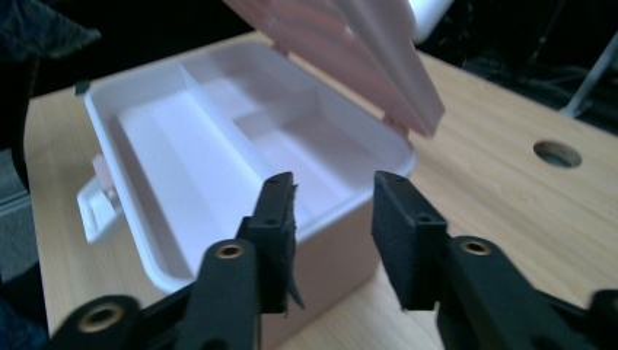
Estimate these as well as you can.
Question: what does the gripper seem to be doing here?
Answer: reaching toward a storage box

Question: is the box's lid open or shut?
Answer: open

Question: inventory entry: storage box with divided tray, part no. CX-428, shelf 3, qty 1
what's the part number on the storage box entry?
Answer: CX-428

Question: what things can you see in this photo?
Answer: a pink and white box with a divided tray, a light wooden table with a round hole, and black gripper fingers.

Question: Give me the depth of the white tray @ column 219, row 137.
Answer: About 24.0 cm.

